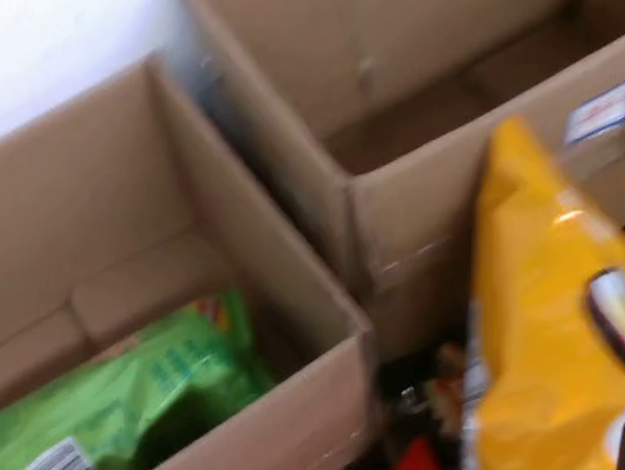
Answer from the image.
Along the camera's viewing axis, the spot at 587,326 is 41 centimeters out.
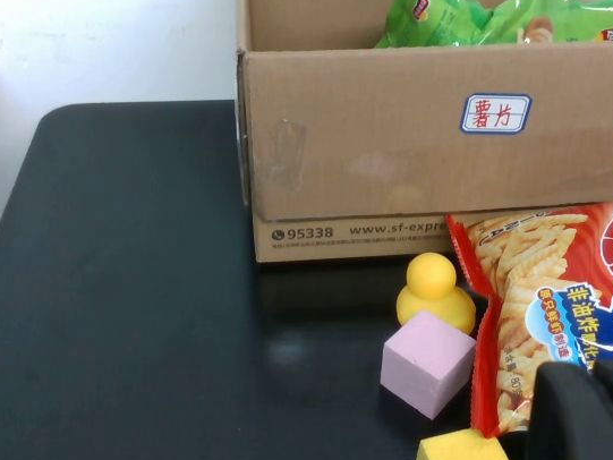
Along the camera's viewing axis, the spot at 47,384 is 39 centimeters out.
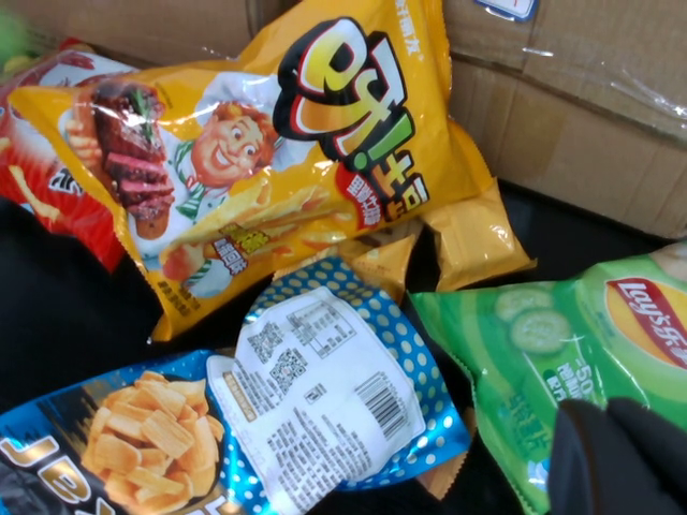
Along the camera's viewing axis, the spot at 545,232 is 47 centimeters out.
